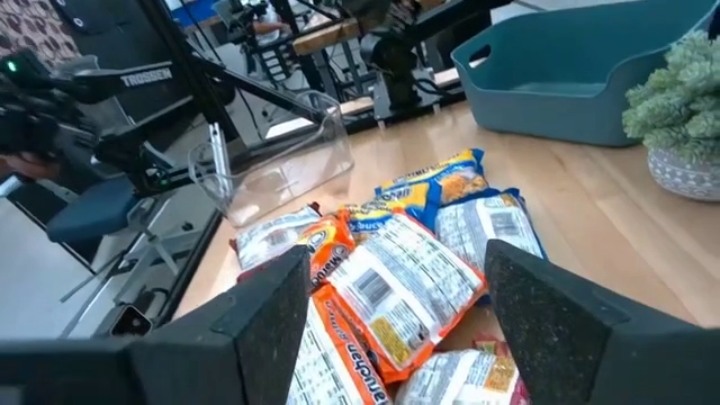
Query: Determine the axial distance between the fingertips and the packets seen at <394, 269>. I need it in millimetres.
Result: About 181 mm along the axis.
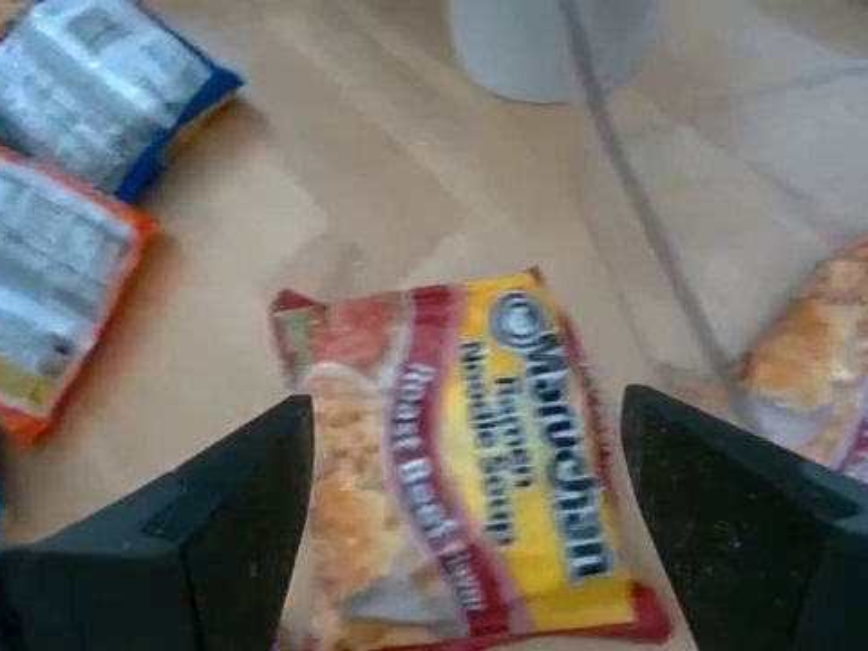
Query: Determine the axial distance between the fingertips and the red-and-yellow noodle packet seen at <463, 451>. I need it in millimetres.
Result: About 66 mm along the axis.
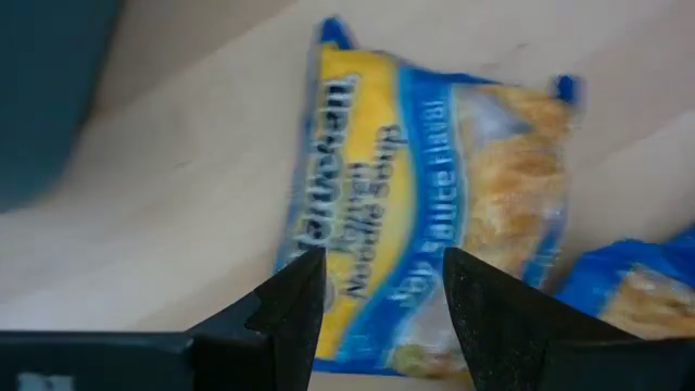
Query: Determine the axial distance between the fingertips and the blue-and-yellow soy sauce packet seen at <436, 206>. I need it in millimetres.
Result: About 33 mm along the axis.
